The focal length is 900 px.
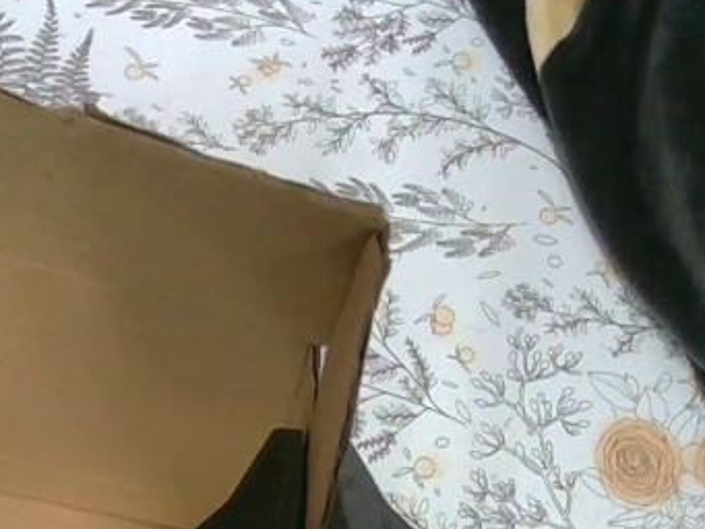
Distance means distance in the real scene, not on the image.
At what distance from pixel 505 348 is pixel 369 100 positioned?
137 millimetres

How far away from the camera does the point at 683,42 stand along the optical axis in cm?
39.9

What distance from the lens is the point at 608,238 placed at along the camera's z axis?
1.384 ft

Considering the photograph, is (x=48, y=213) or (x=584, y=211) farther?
(x=584, y=211)

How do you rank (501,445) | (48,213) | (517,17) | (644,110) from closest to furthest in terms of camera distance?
(48,213) < (501,445) < (644,110) < (517,17)

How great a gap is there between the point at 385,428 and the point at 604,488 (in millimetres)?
101

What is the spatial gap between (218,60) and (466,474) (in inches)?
8.94

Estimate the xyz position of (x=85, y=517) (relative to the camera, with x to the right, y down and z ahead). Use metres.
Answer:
(-0.109, 0.103, 0.352)

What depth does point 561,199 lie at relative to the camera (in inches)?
17.23

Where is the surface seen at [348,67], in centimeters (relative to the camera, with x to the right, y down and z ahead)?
(-0.2, -9.5, 44.7)

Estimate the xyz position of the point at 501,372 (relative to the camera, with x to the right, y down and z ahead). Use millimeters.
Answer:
(67, 49, 404)

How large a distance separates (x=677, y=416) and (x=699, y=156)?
0.381 ft

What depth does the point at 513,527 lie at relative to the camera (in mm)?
380

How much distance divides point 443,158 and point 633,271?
4.06 inches

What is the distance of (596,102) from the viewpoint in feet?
1.419

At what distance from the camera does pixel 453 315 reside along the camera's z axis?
16.14 inches

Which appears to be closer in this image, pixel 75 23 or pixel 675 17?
pixel 675 17

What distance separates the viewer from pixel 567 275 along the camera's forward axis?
42.4cm

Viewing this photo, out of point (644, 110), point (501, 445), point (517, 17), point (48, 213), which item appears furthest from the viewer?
point (517, 17)

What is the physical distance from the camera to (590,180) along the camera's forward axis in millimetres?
427

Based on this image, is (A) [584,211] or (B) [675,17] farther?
(A) [584,211]

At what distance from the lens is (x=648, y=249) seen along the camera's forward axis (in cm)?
41.2

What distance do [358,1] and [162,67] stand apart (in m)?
0.105
